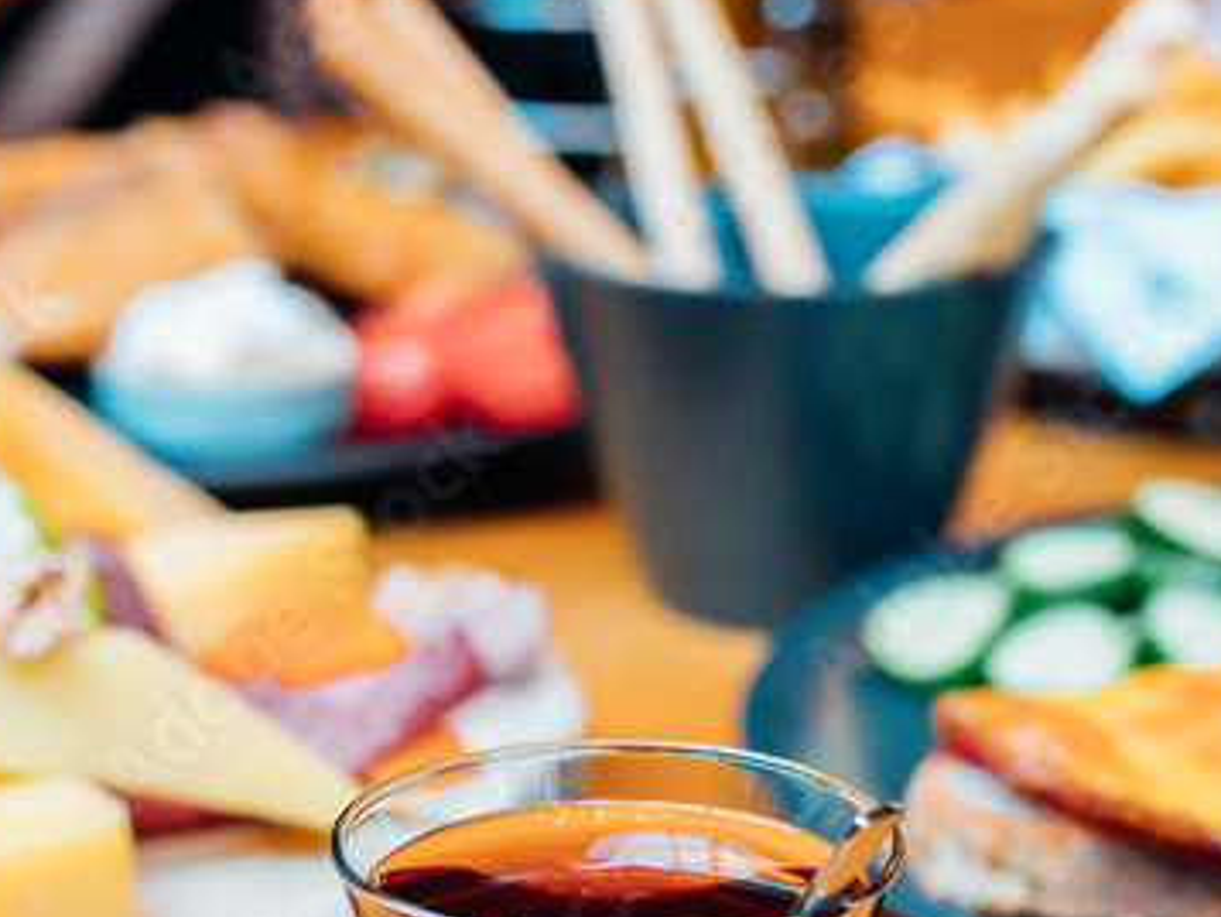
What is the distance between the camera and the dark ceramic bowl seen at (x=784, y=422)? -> 0.687 m
